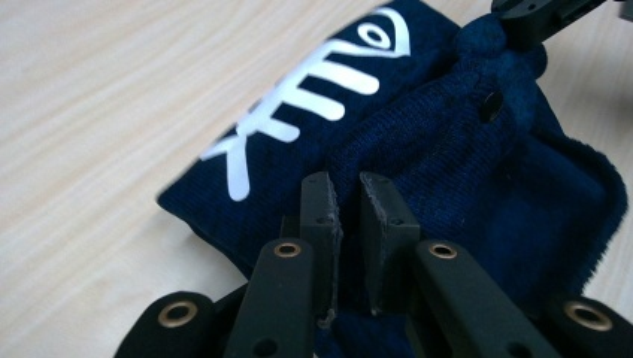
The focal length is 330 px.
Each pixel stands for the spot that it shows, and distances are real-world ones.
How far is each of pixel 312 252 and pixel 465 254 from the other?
3.2cm

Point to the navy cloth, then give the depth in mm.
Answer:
(462, 172), 110 mm

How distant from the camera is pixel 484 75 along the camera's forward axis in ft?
0.393

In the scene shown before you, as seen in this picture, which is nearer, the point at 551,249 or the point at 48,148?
the point at 551,249

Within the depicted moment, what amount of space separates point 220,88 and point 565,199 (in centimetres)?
21.9

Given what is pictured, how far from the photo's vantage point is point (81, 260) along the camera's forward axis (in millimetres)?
158

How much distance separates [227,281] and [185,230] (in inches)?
1.41

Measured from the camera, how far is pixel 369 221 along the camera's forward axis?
0.085 meters

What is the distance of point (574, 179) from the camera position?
0.175 meters

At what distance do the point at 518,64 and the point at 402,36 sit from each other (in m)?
0.054

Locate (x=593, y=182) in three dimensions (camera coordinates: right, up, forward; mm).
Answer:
(152, -2, 177)

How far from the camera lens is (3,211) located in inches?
6.62

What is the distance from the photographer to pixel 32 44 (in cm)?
23.5

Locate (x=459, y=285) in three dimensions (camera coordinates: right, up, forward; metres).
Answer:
(0.026, -0.019, 0.058)

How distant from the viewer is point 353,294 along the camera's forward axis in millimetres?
95

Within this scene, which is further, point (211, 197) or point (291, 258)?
point (211, 197)

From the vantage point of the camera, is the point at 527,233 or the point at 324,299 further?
the point at 527,233

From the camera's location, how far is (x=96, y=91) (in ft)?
0.704
